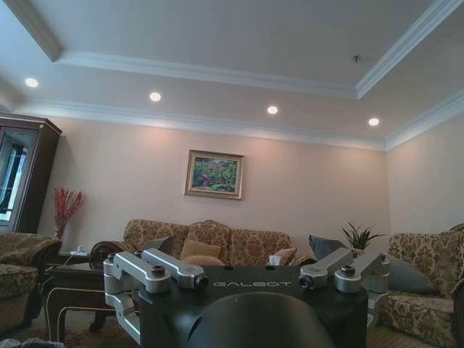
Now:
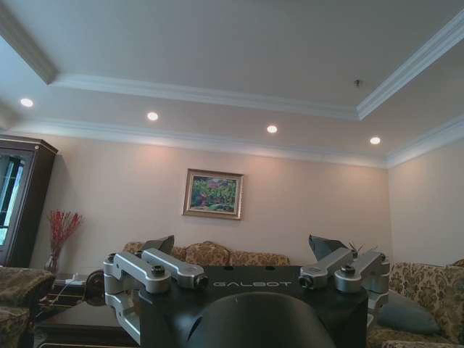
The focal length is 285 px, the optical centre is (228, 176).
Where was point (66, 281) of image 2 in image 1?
[71, 253]
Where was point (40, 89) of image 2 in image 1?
[46, 67]
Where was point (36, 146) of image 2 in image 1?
[41, 124]
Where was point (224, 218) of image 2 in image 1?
[225, 198]
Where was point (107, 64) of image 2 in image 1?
[112, 41]
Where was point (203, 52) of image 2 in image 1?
[205, 26]
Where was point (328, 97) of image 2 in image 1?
[328, 75]
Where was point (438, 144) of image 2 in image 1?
[435, 123]
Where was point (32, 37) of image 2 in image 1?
[39, 11]
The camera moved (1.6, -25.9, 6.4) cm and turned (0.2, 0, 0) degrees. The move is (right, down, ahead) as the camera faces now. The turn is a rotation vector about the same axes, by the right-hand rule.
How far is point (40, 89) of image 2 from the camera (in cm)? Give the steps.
Same point in image 1: (46, 67)
Lens distortion: small
Without the rotation = (46, 67) rotated by (-0.2, 0, 0) degrees = (46, 68)
Parallax in y = 68 - 89 = -21 px
Pixels from centre = 68 - 176 = -108 px
Depth = (focal length * move down - pixels from centre * move ahead) / parallax = (285 * (-25.9) - (-108) * 6.4) / (-21) = (-7381.5 - (-691.2)) / (-21) = -6690.3 / (-21) = 318.6 cm
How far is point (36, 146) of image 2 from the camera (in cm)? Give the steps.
Same point in image 1: (41, 124)
Lens distortion: small
Without the rotation = (41, 124) rotated by (-0.2, 0, 0) degrees = (41, 125)
Parallax in y = 125 - 146 = -21 px
Pixels from centre = 125 - 176 = -51 px
Depth = (focal length * move down - pixels from centre * move ahead) / parallax = (285 * (-25.9) - (-51) * 6.4) / (-21) = (-7381.5 - (-326.4)) / (-21) = -7055.1 / (-21) = 336.0 cm
